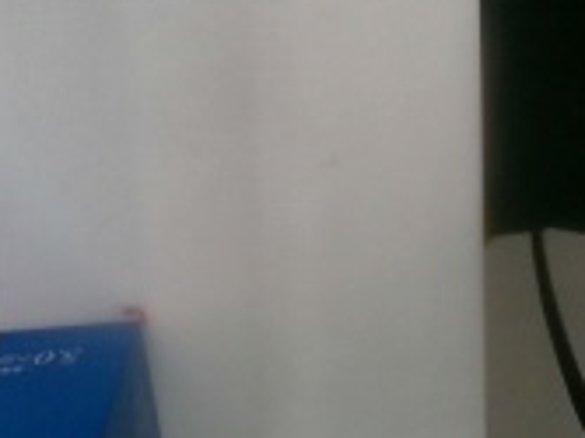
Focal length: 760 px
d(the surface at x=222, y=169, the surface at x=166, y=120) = 29 mm.
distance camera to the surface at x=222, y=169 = 302 mm.
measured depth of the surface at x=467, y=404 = 340 mm.
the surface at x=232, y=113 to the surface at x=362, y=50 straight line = 56 mm.
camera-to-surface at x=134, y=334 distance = 310 mm.
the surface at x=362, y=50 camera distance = 290 mm.
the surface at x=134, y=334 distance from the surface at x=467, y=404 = 148 mm.
